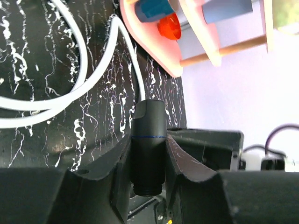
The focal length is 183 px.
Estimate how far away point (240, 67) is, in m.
0.775
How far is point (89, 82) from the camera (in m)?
0.287
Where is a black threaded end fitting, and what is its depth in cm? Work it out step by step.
Pixel: (147, 191)
Edge pixels: (133, 190), (161, 190)
Size in the image = 161 - 133 = 28 px
Physical size ≈ 1.8 cm
Distance = focal length * physical size / size in the image = 183 * 1.8 / 28 = 11.8 cm
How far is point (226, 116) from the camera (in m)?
0.800
